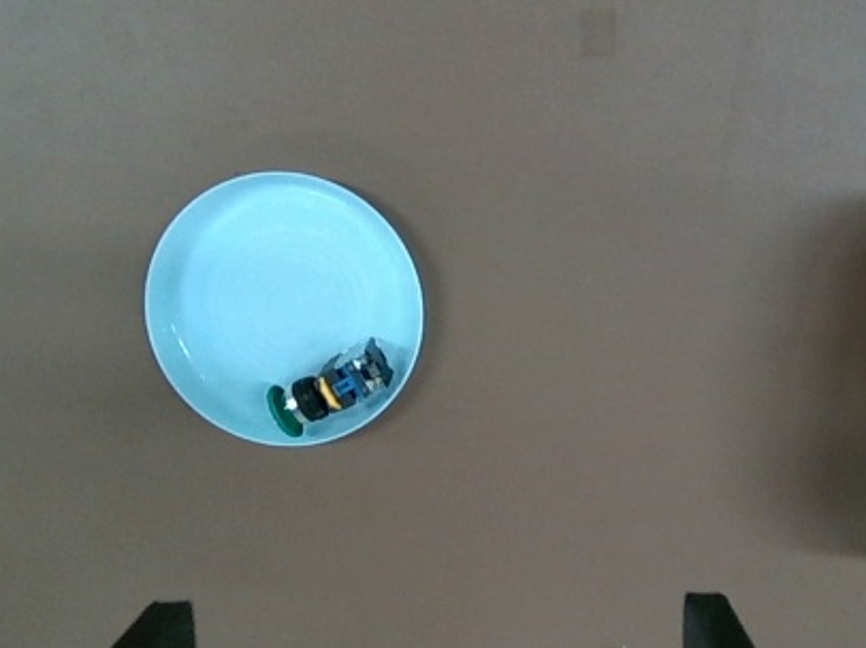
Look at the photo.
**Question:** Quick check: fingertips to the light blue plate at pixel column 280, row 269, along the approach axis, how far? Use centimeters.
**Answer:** 39.9 centimeters.

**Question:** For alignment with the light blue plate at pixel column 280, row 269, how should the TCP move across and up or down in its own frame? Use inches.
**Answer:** It's 5.4 inches left and 1.9 inches up in the gripper's frame.

